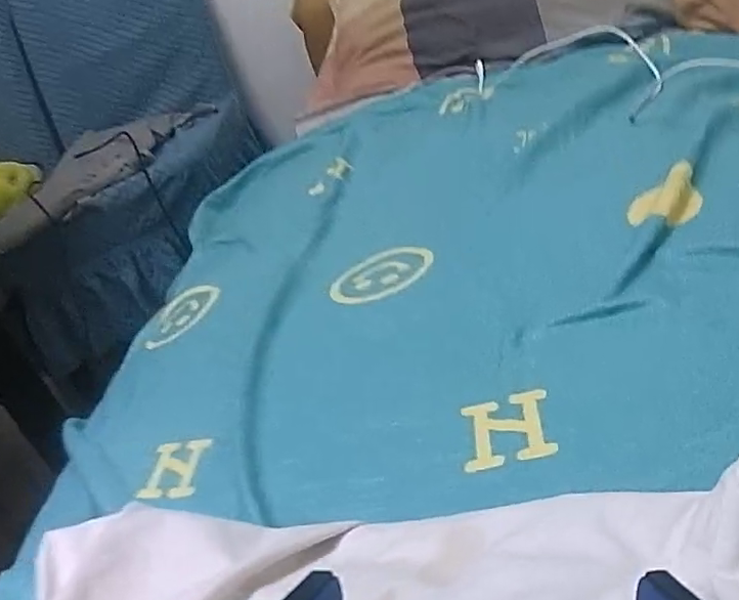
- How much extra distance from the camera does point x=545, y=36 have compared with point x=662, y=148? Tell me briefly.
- Looks like 328 millimeters.
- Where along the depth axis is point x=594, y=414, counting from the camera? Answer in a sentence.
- Point x=594, y=414 sits about 343 millimeters away.
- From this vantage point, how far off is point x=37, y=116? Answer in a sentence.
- I'd estimate 1365 millimeters.
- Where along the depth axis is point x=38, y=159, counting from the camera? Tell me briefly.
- 1377 millimeters from the camera.
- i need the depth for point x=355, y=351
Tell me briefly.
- 471 millimeters from the camera.
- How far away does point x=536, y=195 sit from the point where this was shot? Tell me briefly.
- Close to 568 millimeters.
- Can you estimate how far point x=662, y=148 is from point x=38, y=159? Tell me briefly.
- ~1206 millimeters
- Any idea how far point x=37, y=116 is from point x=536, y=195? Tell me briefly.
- Approximately 1152 millimeters.
